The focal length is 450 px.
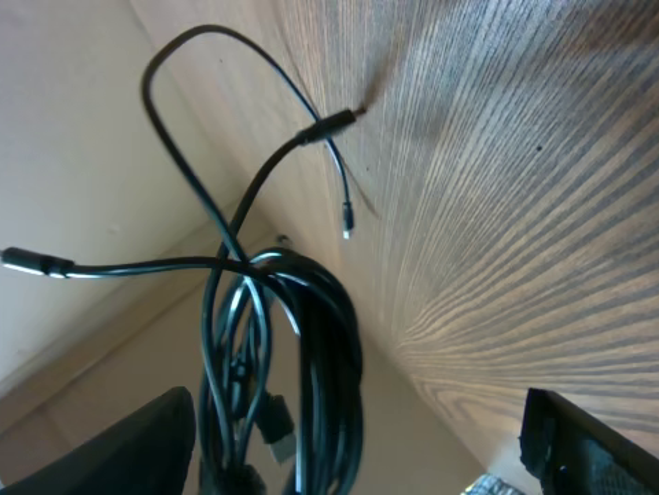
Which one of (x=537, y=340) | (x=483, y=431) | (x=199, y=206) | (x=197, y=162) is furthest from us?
(x=199, y=206)

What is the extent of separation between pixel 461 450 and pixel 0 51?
0.933 meters

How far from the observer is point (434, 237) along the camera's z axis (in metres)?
0.263

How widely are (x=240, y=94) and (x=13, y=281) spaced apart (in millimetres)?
631

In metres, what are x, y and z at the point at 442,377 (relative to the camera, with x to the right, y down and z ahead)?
(0.144, 0.163, 0.550)

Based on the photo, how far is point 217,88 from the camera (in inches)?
18.70

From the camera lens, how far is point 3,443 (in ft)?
3.253

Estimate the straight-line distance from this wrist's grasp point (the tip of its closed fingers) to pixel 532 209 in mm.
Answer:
109

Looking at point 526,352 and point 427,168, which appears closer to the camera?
point 427,168

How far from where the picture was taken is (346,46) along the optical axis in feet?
0.644

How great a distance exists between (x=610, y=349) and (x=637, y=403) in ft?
0.119

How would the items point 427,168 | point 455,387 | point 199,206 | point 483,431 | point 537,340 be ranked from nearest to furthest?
point 427,168
point 537,340
point 455,387
point 483,431
point 199,206

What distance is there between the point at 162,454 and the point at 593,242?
0.143 m

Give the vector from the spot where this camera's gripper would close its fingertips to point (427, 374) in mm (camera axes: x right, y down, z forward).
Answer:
(136, 149, 541)

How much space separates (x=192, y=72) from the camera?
0.523 m

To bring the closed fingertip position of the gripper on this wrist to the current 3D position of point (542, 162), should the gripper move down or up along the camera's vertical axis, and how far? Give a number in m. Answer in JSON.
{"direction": "up", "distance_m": 0.063}

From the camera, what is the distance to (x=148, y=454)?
0.252ft

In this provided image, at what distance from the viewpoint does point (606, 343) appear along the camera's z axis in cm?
18.2

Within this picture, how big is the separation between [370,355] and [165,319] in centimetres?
45.4

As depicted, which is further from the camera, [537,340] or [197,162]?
[197,162]

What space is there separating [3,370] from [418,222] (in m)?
1.060

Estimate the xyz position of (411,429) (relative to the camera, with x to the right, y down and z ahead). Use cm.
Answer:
(16.5, 36.3, 87.5)

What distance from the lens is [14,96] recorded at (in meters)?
0.558

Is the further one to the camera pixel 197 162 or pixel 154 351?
pixel 154 351

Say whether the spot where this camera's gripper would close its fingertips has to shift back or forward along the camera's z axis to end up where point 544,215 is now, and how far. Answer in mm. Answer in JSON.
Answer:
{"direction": "forward", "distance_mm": 65}

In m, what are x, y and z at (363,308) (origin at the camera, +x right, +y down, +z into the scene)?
(0.055, 0.096, 0.700)

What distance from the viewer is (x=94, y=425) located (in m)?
0.970
